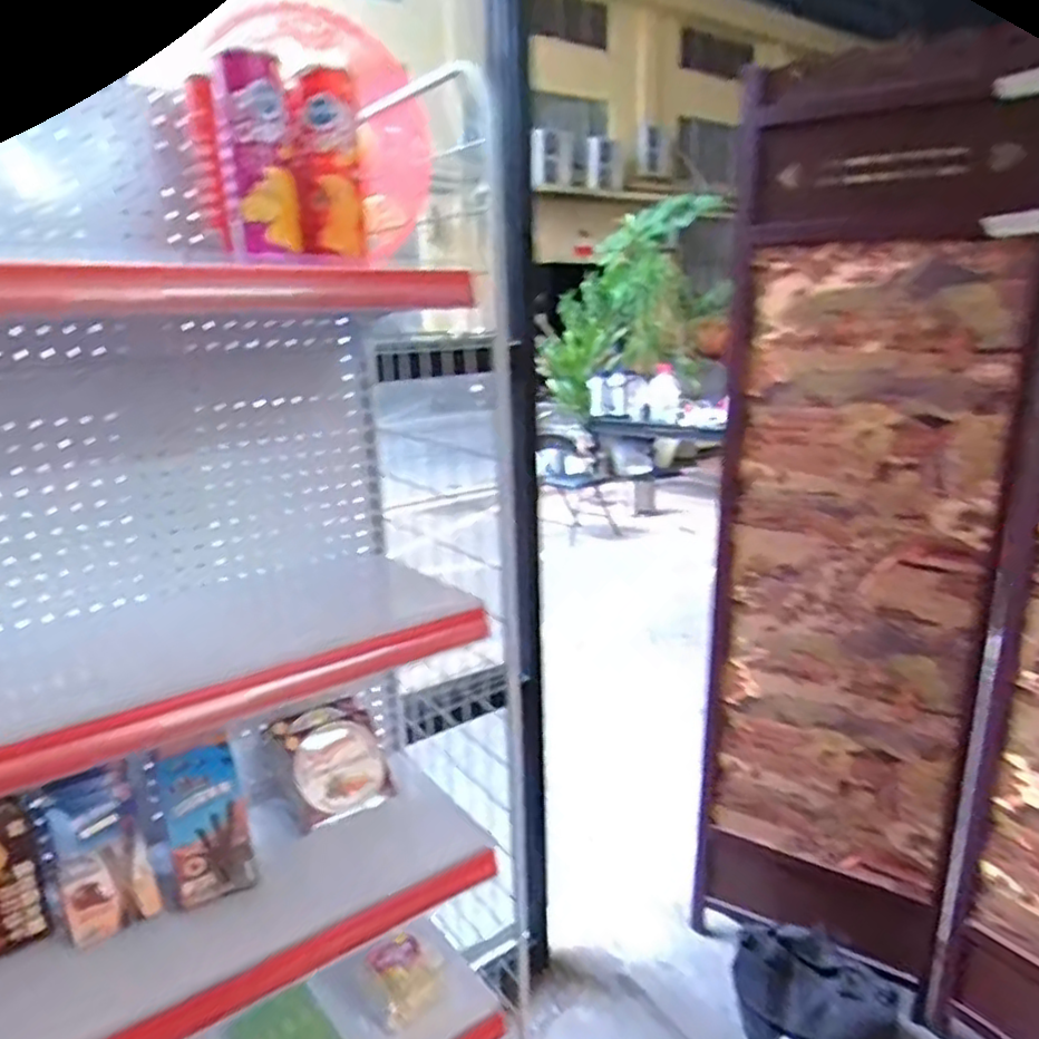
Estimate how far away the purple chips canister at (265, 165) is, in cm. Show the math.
Edge pixels: (245, 49), (272, 254)
Physical size ≈ 20.8 cm
Size in the image = √((272 - 245)² + (254 - 49)²) = 207 px
Focal length ≈ 760 px
Depth = focal length × physical size / size in the image = 760 × 20.8 / 207 = 76.4 cm
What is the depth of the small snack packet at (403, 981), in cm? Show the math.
Edge pixels: (402, 930), (402, 1029)
Physical size ≈ 13.5 cm
Size in the image = 1029 - 930 = 99 px
Depth = focal length × physical size / size in the image = 760 × 13.5 / 99 = 103.6 cm
